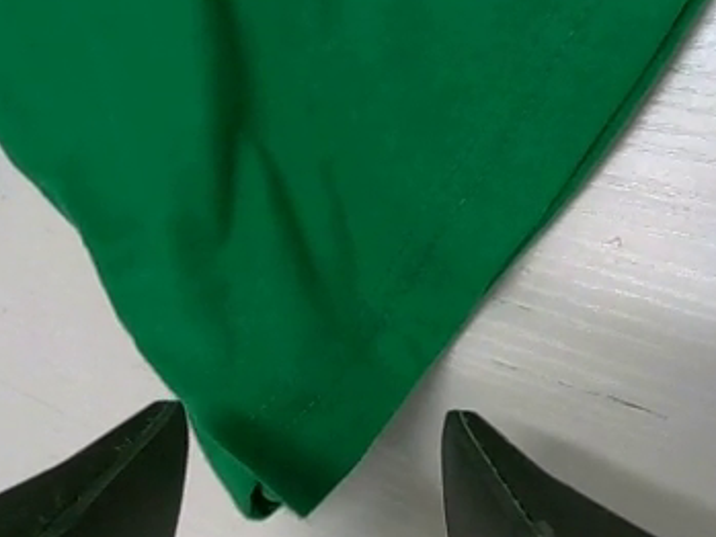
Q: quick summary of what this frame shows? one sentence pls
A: A piece of green fabric with stitched seams lies on a whitish, wood-grained surface, with two dark gripper fingers at the bottom of the frame.
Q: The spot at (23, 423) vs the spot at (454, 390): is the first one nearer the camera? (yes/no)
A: No.
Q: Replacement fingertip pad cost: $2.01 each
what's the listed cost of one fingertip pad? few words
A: $2.01 each
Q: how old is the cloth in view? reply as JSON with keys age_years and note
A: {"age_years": null, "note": "can't tell the cloth's age from a photo"}
